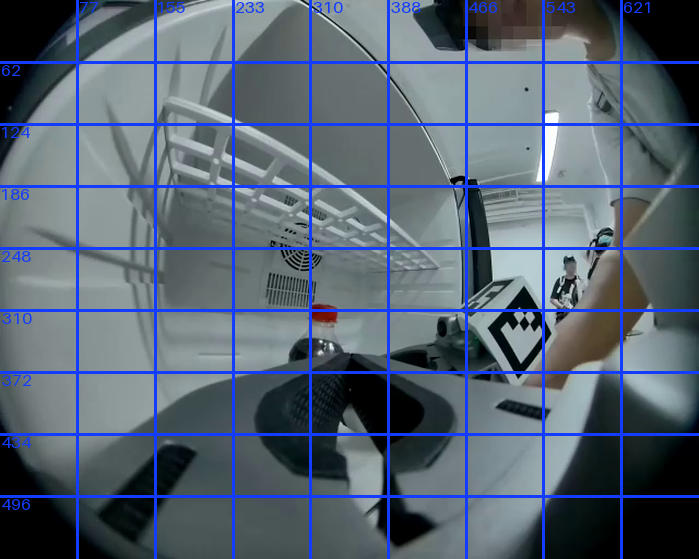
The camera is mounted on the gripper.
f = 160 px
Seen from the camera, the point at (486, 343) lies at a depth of 0.10 m.
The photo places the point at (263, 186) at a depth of 0.10 m.
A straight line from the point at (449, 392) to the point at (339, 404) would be 0.07 m long.
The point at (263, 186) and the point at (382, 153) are 0.21 m apart.
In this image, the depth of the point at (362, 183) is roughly 0.29 m.
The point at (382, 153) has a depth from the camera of 0.22 m.
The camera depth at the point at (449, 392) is 0.06 m.
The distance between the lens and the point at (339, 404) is 0.09 m.
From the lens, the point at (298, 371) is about 0.08 m away.
